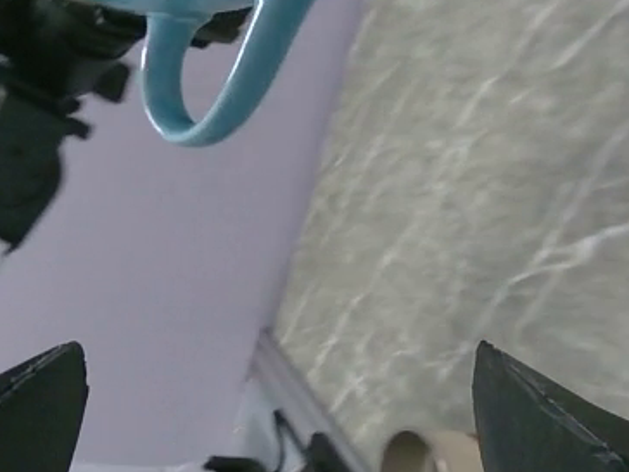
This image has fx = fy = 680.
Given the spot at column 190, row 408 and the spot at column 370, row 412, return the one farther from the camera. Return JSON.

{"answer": "spot at column 190, row 408"}

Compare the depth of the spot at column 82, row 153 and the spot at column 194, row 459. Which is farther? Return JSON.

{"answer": "spot at column 194, row 459"}

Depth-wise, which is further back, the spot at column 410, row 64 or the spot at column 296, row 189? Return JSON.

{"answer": "spot at column 296, row 189"}

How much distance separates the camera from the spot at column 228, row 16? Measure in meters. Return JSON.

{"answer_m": 0.269}

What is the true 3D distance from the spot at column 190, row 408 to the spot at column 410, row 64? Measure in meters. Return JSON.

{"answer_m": 0.493}

